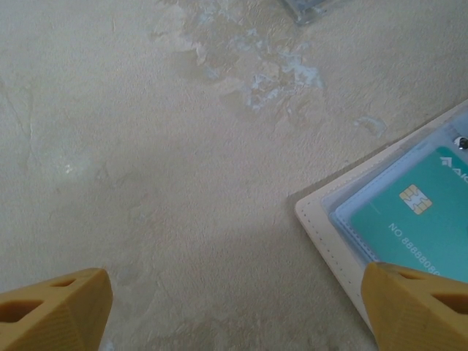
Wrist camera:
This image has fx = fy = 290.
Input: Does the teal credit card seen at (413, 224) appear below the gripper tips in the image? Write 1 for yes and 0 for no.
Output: 0
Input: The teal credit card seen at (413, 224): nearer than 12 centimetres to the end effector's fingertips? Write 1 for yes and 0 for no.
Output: 1
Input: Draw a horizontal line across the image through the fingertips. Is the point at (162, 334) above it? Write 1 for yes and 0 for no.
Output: 0
